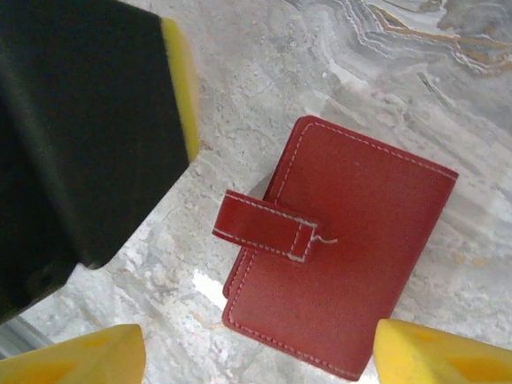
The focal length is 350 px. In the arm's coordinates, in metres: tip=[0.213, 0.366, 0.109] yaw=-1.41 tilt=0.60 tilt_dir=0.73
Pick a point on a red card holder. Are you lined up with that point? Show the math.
Red card holder: at (334, 238)
Where the gripper would land, going straight down: (309, 292)
Gap right in the image ≈ 0.012 m
Gap up in the image ≈ 0.024 m
Image right, in the arm's axes = (cos(yaw), sin(yaw)) = (cos(-1.41), sin(-1.41)) = (0.160, -0.987)
Image up, in the arm's axes = (-sin(yaw), cos(yaw)) = (0.987, 0.160)
Move = gap right × image right + gap up × image up = 0.012 × (0.160, -0.987) + 0.024 × (0.987, 0.160) = (0.026, -0.008) m
Target = tip + move = (0.213, 0.366) + (0.026, -0.008) = (0.239, 0.358) m
Length of the move = √(0.026² + (-0.008)²) = 0.027 m
Lined up (within 0.02 m)? 0.027 ≥ 0.02, so no
